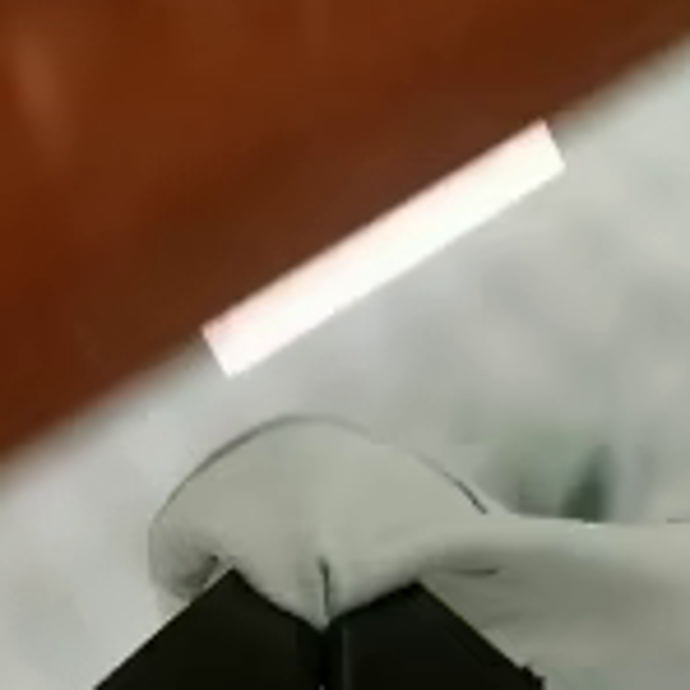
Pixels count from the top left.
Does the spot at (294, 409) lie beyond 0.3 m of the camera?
yes
